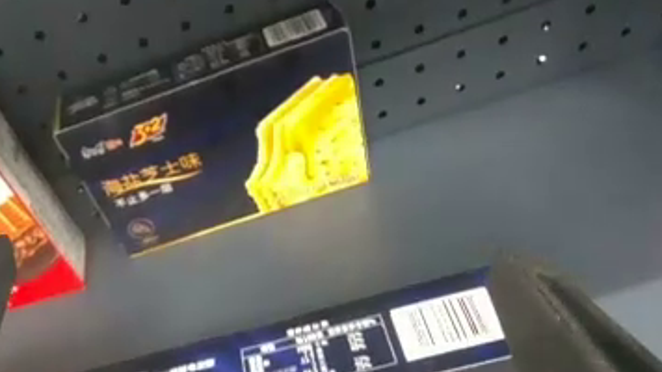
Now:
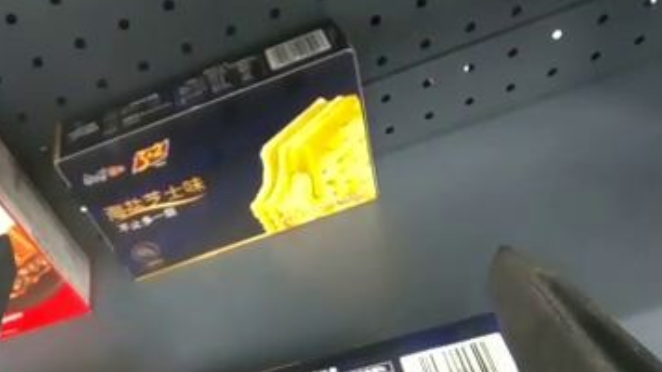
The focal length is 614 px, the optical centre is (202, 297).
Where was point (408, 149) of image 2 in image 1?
[401, 134]
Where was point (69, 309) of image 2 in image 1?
[64, 284]
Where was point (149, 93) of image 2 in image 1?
[148, 69]
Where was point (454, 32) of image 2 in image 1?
[447, 18]
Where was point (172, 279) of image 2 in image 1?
[166, 257]
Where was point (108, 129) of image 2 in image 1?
[107, 102]
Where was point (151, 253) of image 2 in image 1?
[146, 230]
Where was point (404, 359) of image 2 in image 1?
[394, 312]
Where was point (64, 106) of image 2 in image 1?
[64, 81]
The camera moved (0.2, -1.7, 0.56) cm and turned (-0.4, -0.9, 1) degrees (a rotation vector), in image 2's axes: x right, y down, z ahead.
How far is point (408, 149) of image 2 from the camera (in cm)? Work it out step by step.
In image 1: (401, 134)
Lens distortion: small
Corrected for the turn = (401, 134) rotated by (0.4, 0.9, -1) degrees = (409, 125)
Shift in y = 125 − 149 = -24 px
Pixels from centre = 125 − 297 = -172 px
Depth = (focal length × move down − pixels from centre × move ahead) ÷ shift = (614 × (-1.7) − (-172) × 0.56) ÷ (-24) = (-1043.8 − (-96.32)) ÷ (-24) = -947.48 ÷ (-24) = 39.5 cm
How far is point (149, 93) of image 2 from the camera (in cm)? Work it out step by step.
In image 1: (148, 69)
Lens distortion: small
Corrected for the turn = (148, 69) rotated by (0.4, 0.9, -1) degrees = (154, 65)
Shift in y = 65 − 93 = -28 px
Pixels from centre = 65 − 297 = -232 px
Depth = (focal length × move down − pixels from centre × move ahead) ÷ shift = (614 × (-1.7) − (-232) × 0.56) ÷ (-28) = (-1043.8 − (-129.92)) ÷ (-28) = -913.88 ÷ (-28) = 32.6 cm
